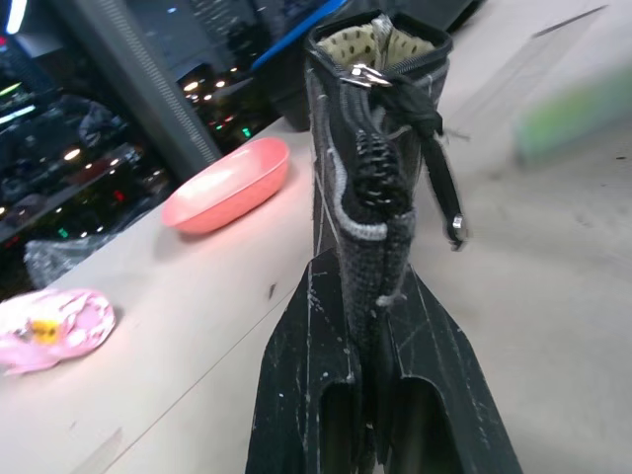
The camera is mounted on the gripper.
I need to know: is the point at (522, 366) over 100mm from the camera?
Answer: yes
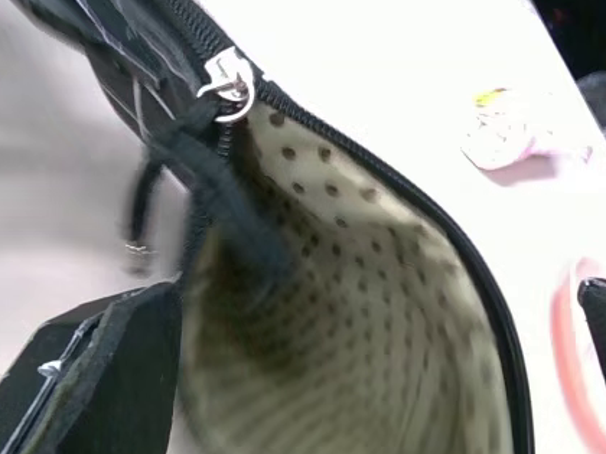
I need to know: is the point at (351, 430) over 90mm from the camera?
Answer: yes
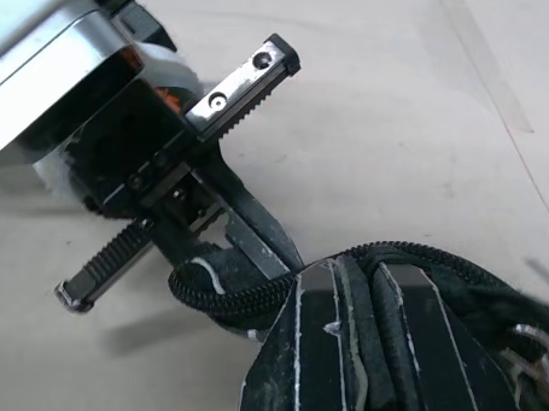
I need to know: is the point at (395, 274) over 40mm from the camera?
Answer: yes
